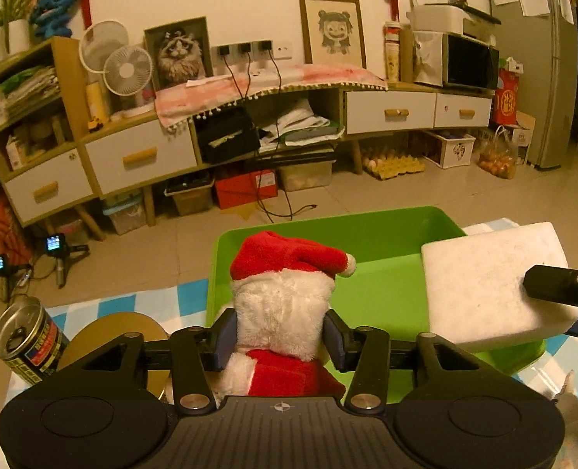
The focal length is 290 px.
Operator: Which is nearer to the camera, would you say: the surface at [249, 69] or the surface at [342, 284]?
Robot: Going with the surface at [342, 284].
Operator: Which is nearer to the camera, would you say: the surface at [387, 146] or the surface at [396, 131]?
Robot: Going with the surface at [396, 131].
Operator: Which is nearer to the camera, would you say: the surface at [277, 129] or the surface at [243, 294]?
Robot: Going with the surface at [243, 294].
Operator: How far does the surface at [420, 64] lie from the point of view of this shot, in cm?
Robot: Roughly 106.1 centimetres.
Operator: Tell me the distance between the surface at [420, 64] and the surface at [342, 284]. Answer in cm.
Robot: Best guess: 125.6 centimetres.
